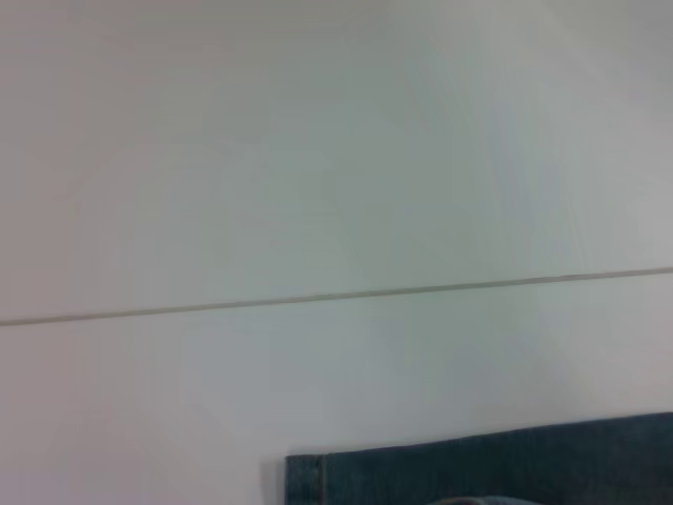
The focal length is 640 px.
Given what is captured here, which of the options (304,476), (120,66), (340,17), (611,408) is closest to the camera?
(304,476)

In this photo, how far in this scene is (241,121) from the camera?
47.7cm

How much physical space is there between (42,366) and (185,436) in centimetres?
7.8

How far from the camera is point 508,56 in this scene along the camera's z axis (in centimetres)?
63.6

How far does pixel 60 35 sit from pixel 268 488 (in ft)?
1.29

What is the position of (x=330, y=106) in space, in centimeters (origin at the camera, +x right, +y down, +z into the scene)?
(0.1, -11.9, 51.4)

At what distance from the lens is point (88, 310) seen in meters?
0.34

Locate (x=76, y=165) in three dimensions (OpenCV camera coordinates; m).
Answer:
(-0.161, -0.057, 0.411)

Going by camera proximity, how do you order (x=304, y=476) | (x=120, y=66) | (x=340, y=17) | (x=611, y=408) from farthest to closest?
(x=340, y=17)
(x=120, y=66)
(x=611, y=408)
(x=304, y=476)

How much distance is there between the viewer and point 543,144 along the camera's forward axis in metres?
0.54

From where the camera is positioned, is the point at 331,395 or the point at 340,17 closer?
the point at 331,395

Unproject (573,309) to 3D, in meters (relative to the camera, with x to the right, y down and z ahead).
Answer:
(0.158, 0.035, 0.417)

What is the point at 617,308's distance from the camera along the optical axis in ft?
1.40

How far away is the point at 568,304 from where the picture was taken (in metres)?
0.42

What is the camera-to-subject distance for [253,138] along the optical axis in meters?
0.47

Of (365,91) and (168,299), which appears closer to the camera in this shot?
(168,299)

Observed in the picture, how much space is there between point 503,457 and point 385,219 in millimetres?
176

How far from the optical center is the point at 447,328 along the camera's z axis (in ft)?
1.25

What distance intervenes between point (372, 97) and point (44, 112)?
9.89 inches

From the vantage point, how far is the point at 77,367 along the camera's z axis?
316 millimetres

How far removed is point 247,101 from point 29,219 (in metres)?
0.19

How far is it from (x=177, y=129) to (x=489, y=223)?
0.760 feet

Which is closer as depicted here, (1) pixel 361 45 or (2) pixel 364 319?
(2) pixel 364 319
